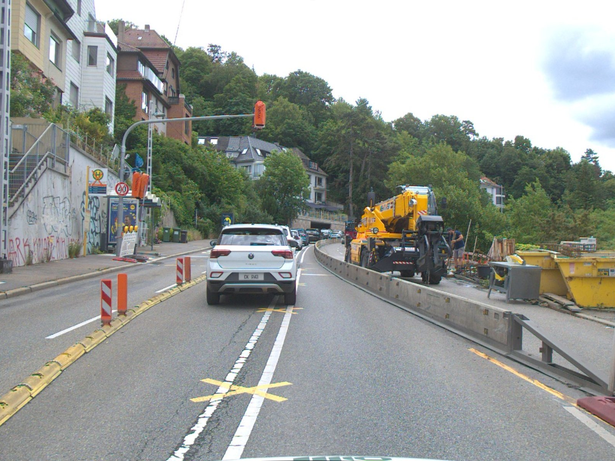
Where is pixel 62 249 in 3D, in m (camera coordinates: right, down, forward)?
(-9.05, 0.68, 22.99)

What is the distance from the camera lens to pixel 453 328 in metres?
9.68

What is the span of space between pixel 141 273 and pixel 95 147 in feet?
33.4

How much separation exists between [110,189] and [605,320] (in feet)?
81.9

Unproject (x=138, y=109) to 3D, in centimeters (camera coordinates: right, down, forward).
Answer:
(-1778, -1220, 6545)

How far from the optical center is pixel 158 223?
42457 millimetres

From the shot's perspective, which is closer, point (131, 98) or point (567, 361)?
point (567, 361)

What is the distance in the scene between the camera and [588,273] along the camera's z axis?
13.1 m

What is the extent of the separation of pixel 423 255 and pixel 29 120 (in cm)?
1685

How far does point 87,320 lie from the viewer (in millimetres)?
10079

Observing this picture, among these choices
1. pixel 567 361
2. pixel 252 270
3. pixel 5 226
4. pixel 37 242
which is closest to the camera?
pixel 567 361

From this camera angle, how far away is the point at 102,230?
2873 centimetres

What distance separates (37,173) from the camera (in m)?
20.9

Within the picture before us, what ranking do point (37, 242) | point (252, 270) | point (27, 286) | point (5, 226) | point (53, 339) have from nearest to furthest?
point (53, 339) → point (252, 270) → point (27, 286) → point (5, 226) → point (37, 242)

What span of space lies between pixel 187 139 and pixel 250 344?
7343 centimetres

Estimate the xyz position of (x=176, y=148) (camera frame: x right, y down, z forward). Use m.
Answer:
(-13.30, -7.98, 63.07)

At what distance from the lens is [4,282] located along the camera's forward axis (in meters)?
15.0

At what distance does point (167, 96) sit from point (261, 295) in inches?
2718

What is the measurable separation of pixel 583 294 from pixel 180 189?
161 ft

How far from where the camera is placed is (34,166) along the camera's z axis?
20.9 metres

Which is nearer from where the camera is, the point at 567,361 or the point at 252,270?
the point at 567,361

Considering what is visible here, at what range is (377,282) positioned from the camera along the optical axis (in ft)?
49.6

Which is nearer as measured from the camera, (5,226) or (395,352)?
(395,352)
